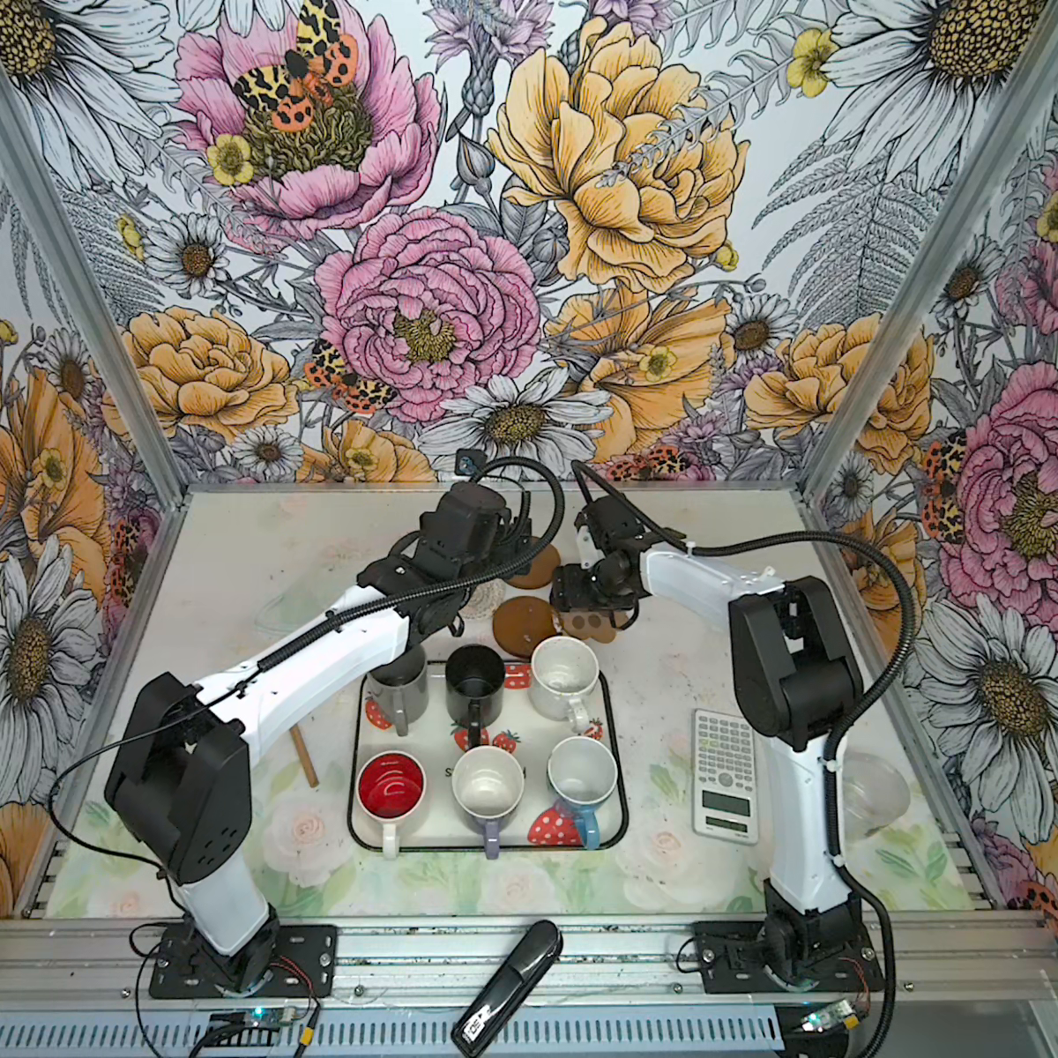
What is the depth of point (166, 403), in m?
1.146
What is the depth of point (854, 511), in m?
1.170
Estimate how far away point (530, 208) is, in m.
0.916
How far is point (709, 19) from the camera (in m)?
0.760
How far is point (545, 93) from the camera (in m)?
0.814
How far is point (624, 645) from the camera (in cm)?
102.5
